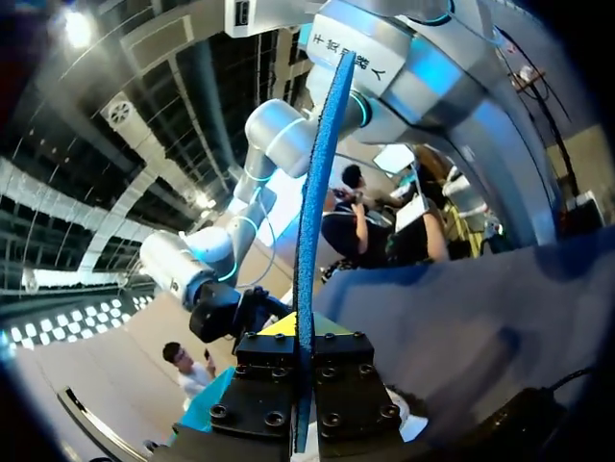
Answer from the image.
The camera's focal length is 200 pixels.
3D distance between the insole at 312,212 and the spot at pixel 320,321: 5.4 cm
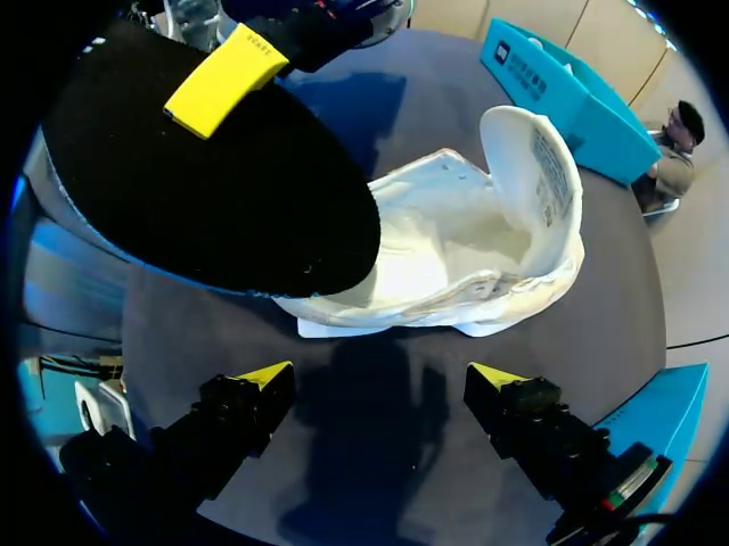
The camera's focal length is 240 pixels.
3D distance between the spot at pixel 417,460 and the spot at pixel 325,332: 14.9 cm
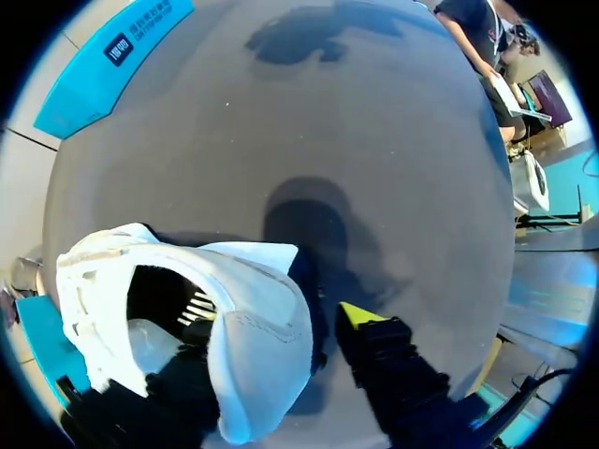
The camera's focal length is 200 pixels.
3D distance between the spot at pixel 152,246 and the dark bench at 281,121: 14.7 cm
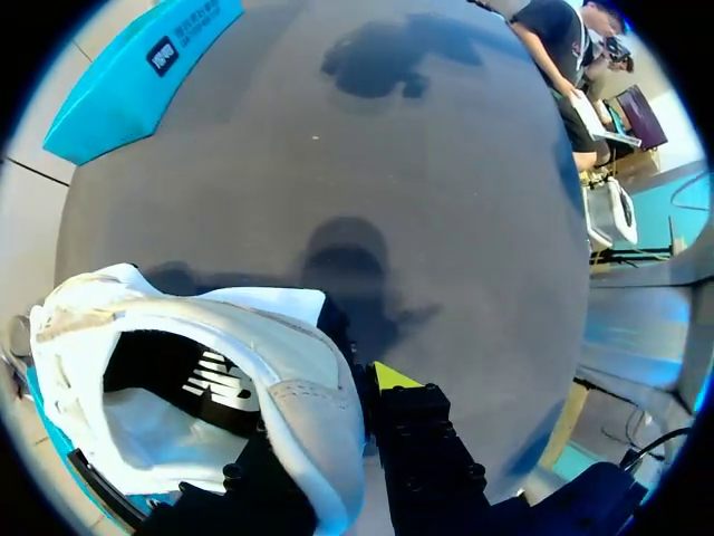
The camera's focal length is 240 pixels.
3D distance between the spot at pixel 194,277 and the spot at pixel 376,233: 17.8 cm
